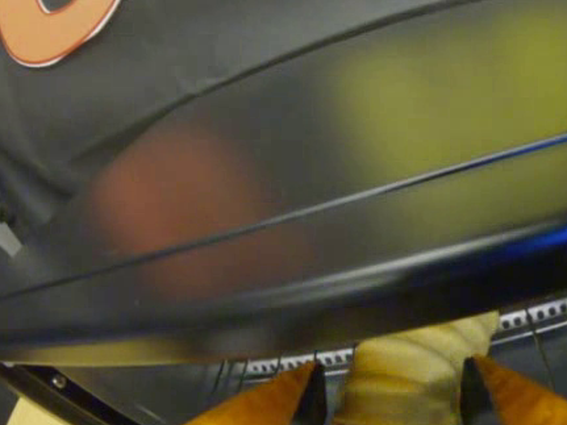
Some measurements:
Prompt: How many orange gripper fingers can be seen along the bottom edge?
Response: Two orange gripper fingers can be seen.

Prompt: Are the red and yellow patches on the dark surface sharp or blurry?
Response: They are blurry, with soft edges.

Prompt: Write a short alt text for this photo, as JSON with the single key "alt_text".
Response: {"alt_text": "Close view of a glossy dark surface with blurry colored patches, above a pale ridged object at the bottom edge"}

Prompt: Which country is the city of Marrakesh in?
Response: Marrakesh is in Morocco.

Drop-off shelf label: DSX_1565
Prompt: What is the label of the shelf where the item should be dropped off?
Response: DSX_1565

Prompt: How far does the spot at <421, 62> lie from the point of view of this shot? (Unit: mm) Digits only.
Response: 125

